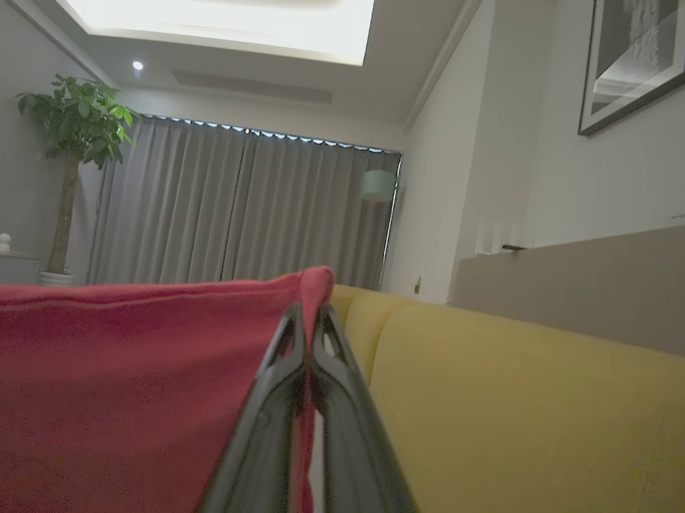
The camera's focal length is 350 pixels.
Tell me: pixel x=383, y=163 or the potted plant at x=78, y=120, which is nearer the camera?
potted plant at x=78, y=120
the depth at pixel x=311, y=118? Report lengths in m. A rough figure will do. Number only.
3.42
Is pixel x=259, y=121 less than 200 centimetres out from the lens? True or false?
False.
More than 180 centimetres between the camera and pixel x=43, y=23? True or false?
True.
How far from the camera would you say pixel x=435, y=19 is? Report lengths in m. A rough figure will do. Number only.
2.19
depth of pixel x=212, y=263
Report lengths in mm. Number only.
3317
